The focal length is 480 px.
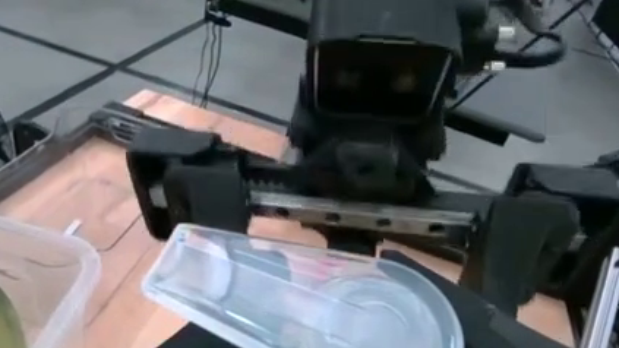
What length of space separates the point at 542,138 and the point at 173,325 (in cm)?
77.6

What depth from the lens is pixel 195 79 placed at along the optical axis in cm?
296.8

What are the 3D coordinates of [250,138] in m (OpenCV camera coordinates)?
(-0.102, -0.061, 0.814)

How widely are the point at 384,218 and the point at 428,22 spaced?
74 millimetres

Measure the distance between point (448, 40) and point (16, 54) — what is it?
10.620 ft

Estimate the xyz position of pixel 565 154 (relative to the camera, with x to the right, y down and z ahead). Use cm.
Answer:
(161.5, -12.3, 308.6)

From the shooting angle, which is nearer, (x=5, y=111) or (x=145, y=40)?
(x=5, y=111)

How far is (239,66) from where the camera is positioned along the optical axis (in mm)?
3161

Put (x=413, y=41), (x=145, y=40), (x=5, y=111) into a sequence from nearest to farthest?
(x=413, y=41) → (x=5, y=111) → (x=145, y=40)

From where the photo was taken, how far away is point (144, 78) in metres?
2.84

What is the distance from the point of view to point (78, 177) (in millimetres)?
639

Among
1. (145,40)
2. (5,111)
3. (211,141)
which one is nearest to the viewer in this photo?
(211,141)

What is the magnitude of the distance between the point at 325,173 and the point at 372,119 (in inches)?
1.12

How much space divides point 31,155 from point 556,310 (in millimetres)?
728

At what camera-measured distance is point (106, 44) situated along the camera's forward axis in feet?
10.17

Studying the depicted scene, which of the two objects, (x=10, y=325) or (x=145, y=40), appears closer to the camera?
(x=10, y=325)

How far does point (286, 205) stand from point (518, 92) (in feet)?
3.41

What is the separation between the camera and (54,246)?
1.179ft

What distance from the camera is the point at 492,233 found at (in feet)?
0.54

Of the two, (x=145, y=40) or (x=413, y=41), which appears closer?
(x=413, y=41)

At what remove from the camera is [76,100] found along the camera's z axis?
8.154 ft

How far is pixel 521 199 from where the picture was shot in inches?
6.51

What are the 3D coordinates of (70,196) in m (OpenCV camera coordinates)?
(-0.314, 0.030, 0.604)
